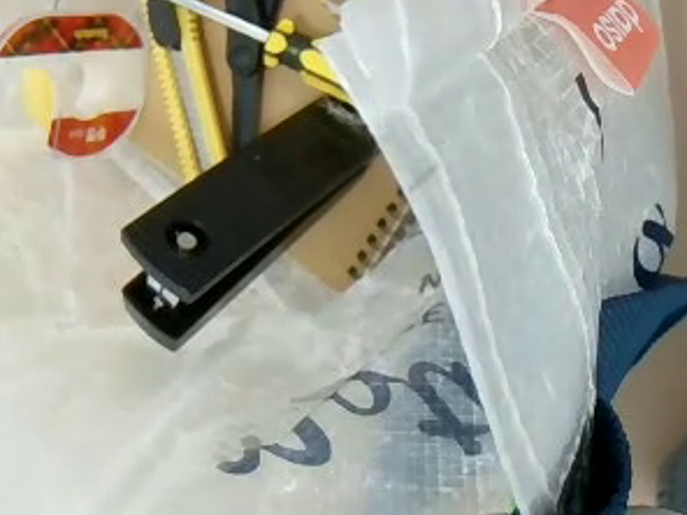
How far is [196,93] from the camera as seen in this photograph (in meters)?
0.301

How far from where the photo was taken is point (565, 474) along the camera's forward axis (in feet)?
0.308

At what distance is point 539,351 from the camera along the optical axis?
0.095 meters

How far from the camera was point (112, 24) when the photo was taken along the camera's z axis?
0.298 m

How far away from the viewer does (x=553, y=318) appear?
97 millimetres

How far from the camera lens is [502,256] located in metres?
0.096

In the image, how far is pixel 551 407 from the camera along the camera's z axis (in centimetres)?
9.4

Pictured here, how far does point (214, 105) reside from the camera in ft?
0.982
